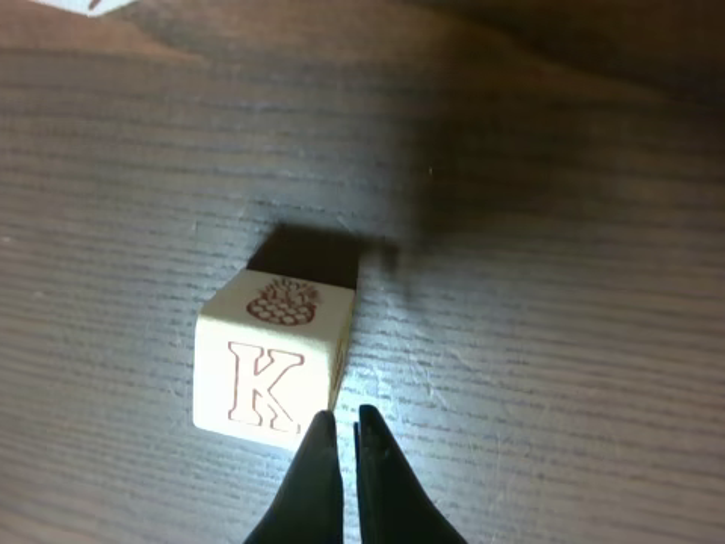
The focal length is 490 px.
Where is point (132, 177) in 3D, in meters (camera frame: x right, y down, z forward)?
(-0.061, -0.025, 0.125)

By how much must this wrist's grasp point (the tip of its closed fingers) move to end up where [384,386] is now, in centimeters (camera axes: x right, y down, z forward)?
(1.2, -0.3, 4.0)

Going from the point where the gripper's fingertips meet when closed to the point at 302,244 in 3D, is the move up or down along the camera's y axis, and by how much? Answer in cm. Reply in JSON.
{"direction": "up", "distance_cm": 4.2}

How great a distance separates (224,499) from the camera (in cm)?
15.5

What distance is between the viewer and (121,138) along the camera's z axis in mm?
122

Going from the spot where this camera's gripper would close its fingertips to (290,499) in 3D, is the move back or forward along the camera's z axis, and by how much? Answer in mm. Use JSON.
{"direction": "back", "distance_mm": 34}

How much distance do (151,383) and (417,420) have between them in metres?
0.08

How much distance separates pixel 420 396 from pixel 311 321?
4.4 cm

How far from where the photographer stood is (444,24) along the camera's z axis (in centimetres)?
10.6

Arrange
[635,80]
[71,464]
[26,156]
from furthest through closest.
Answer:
[71,464] > [26,156] > [635,80]

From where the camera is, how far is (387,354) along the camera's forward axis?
13.2cm

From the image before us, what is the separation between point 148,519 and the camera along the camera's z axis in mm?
162

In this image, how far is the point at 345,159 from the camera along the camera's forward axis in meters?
0.12

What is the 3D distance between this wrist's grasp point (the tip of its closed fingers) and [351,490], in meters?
0.06

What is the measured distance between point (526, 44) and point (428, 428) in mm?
98

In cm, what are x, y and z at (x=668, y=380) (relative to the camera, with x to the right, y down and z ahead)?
(7.5, 2.7, 12.5)

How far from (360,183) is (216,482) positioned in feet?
0.34

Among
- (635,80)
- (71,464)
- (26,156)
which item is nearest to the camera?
(635,80)

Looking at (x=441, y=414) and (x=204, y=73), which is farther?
(x=441, y=414)

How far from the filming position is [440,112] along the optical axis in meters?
0.11

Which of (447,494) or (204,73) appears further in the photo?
(447,494)

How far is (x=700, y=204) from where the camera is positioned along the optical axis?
0.367 feet

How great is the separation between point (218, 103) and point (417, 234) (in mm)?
58

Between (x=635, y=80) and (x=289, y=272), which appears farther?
(x=289, y=272)

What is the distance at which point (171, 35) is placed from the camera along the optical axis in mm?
113

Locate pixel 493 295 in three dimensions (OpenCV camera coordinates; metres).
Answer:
(0.032, 0.006, 0.123)

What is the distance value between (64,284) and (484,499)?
136 millimetres
